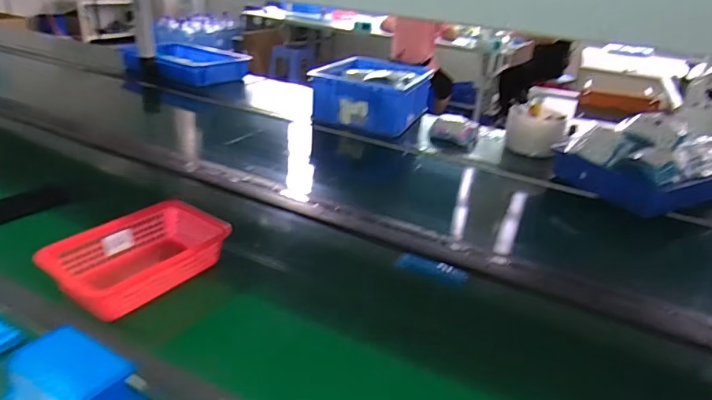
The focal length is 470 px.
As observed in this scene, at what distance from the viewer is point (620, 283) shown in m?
1.31

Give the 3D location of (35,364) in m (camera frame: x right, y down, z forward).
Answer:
(-0.328, 0.168, 0.483)

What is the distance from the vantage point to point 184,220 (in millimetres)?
825

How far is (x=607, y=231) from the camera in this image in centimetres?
130.8

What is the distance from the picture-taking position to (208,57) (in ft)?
6.89

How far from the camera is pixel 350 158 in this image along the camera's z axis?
152.9 centimetres

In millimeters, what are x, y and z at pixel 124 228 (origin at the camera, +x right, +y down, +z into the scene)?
(-367, 46, 750)

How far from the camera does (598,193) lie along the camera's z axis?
3.884 ft

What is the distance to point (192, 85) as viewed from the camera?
5.893 feet

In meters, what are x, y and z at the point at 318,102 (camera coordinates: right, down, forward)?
(-0.118, -0.306, 1.483)

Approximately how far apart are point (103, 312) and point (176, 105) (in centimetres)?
138.1

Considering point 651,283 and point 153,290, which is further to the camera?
point 651,283

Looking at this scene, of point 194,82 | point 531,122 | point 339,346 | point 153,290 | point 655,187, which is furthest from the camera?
point 194,82

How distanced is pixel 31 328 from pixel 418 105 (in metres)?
1.33

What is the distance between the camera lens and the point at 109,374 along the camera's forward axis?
48.8 centimetres

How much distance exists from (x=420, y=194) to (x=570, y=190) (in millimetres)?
464

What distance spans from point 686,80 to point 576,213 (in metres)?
1.05

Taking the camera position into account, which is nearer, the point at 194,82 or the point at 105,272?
the point at 105,272

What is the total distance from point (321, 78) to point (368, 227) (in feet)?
2.27

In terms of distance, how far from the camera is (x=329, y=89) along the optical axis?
144.9 centimetres

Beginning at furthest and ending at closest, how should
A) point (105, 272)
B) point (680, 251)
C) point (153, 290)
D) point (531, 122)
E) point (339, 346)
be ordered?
point (531, 122), point (680, 251), point (105, 272), point (153, 290), point (339, 346)

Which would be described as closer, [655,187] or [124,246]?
[124,246]

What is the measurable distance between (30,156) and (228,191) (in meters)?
1.02
